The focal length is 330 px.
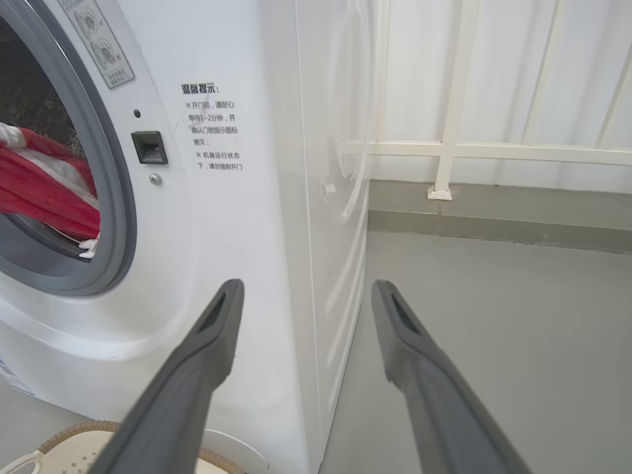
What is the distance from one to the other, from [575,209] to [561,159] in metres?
0.161

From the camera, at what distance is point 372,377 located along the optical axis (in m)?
0.599

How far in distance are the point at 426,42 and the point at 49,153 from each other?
107.2 centimetres

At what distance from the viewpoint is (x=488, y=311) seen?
75.4cm

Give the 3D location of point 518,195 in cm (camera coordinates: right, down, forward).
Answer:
(68.3, -13.8, 113.5)

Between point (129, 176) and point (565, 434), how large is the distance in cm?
70.0

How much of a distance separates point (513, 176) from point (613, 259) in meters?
0.414

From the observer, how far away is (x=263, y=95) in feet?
0.559

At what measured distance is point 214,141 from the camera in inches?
7.35

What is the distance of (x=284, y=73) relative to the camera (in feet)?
0.609

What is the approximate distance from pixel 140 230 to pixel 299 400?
0.698ft

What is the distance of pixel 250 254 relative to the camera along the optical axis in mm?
220

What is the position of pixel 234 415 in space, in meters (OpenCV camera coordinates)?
(-0.092, 0.201, 0.342)

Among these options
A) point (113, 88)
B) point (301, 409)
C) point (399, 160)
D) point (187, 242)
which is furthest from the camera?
point (399, 160)

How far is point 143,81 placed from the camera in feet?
0.659

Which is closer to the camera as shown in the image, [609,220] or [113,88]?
[113,88]

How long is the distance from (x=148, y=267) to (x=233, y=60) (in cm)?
20.4

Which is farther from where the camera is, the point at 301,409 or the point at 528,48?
the point at 528,48

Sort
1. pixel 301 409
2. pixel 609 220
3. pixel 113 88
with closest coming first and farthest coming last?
pixel 113 88
pixel 301 409
pixel 609 220

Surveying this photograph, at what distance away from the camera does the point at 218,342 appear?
0.079 m

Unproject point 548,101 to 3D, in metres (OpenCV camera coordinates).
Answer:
(0.715, -0.417, 1.049)

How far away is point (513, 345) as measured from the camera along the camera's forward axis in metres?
0.663

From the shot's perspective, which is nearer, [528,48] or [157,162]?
[157,162]
